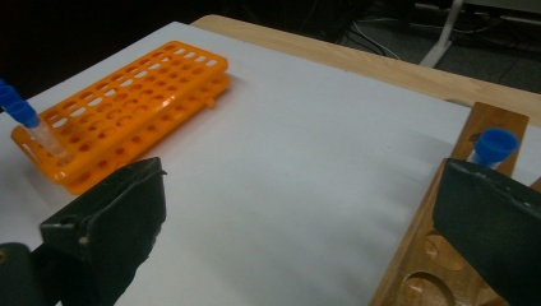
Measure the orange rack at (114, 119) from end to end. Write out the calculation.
True size ~ 24.1 cm
Endpoints: (37, 166), (224, 58)
Size in the image = sqrt((224 - 37)**2 + (166 - 58)**2) = 216 px
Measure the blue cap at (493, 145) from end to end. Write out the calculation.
True size ~ 2.0 cm
Endpoints: (481, 159), (508, 131)
Size in the image = sqrt((508 - 481)**2 + (159 - 131)**2) = 39 px
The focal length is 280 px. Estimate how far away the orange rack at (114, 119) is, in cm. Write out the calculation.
Depth = focal length * true size / size in the image = 280 * 24.1 / 216 = 31.2 cm
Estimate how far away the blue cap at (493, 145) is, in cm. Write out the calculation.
Depth = focal length * true size / size in the image = 280 * 2.0 / 39 = 14.4 cm
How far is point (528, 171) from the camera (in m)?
0.270
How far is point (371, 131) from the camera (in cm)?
32.4
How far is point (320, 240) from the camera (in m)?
0.245
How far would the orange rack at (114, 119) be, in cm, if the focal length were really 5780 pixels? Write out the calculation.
Depth = focal length * true size / size in the image = 5780 * 24.1 / 216 = 644.9 cm
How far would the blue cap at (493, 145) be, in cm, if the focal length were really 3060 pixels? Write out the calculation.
Depth = focal length * true size / size in the image = 3060 * 2.0 / 39 = 156.9 cm
